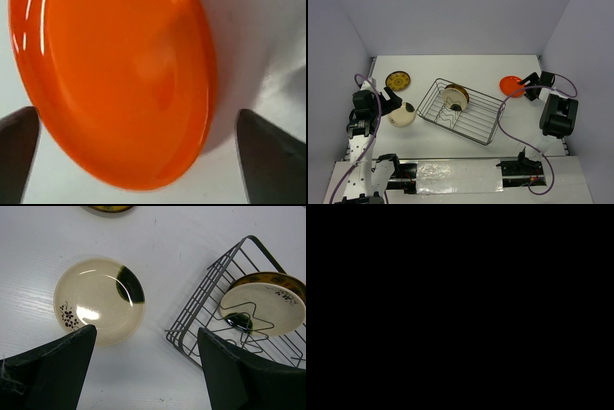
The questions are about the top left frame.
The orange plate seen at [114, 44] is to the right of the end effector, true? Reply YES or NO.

NO.

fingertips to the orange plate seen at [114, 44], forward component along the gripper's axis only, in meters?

It's 0.062 m.

